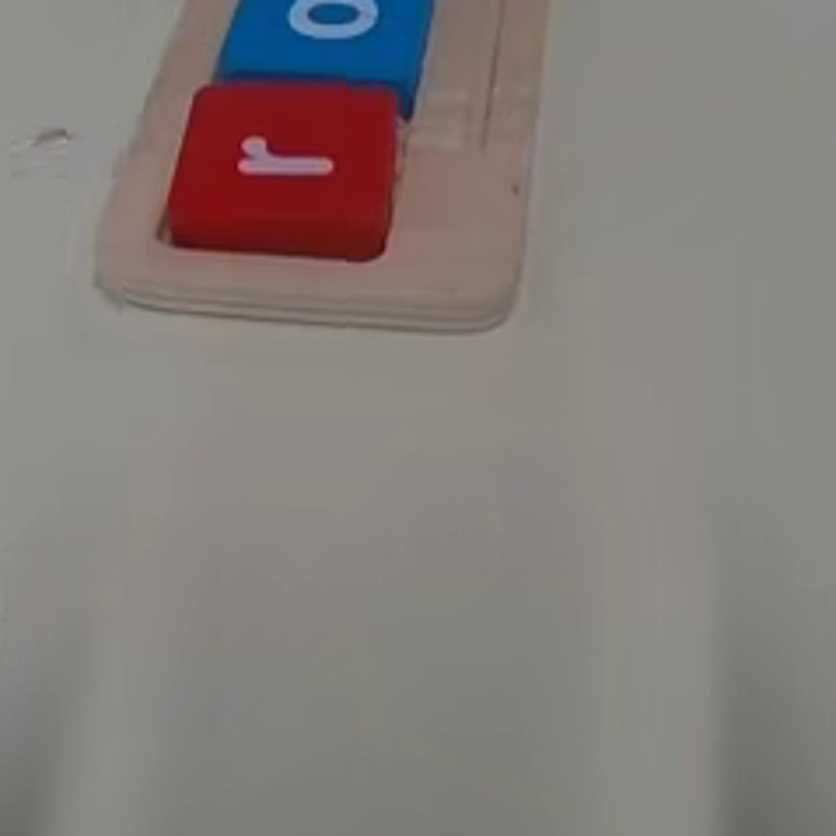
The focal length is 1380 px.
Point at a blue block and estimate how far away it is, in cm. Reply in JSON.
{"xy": [334, 22], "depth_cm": 23.3}
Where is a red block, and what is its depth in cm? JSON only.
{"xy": [288, 169], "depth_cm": 20.8}
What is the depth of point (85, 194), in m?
0.227
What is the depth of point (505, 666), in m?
0.171
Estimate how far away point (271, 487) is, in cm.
18.9
